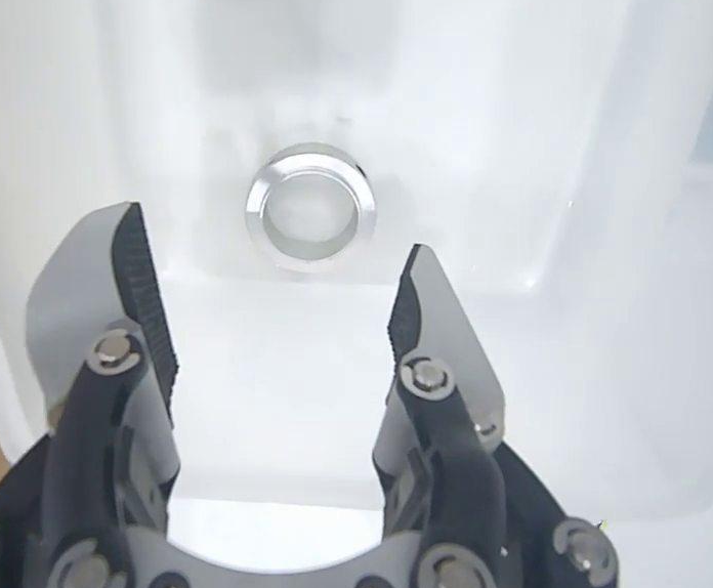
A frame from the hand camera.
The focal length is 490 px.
1. Tell me how far into the scene point (530,494) sits, measured from the camera.
Roughly 0.085 m
2. What's the camera depth reading for point (611,124)?
Roughly 0.187 m
3. Tell me the depth offset from point (456,541) to point (545,395).
Roughly 0.189 m
4. From the viewpoint of this shot, is point (183,187) under 0.4 m away? Yes or no?
Yes
5. Roughly how much farther back than point (429,321) is point (631,231)?
Roughly 0.103 m
